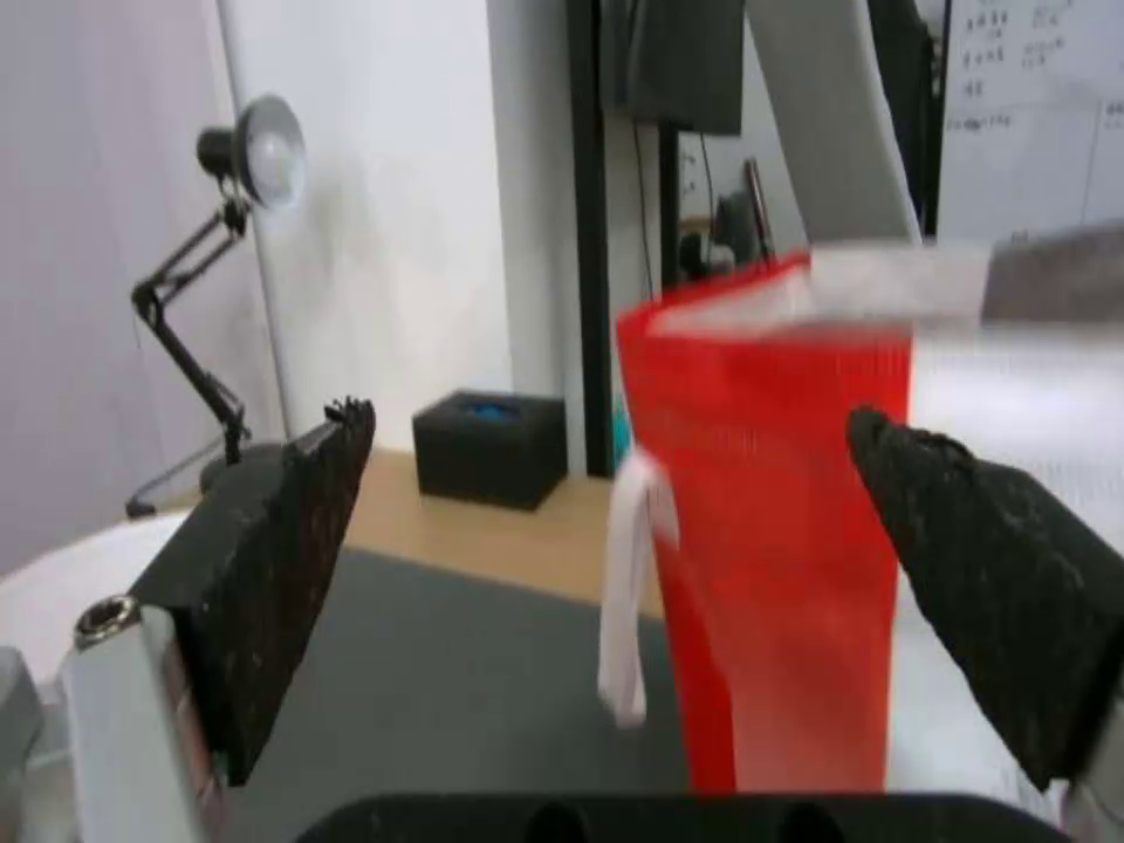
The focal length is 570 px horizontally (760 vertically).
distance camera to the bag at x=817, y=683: 6.4in
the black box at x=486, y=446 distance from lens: 31.5in
